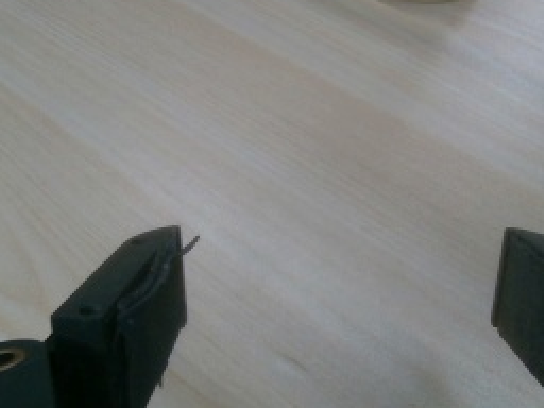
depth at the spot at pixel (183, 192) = 16.3 centimeters
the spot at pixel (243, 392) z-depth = 12.7 centimeters
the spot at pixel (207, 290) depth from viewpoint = 14.3 centimeters
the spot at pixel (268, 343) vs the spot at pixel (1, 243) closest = the spot at pixel (268, 343)
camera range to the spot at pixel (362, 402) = 12.2 centimeters
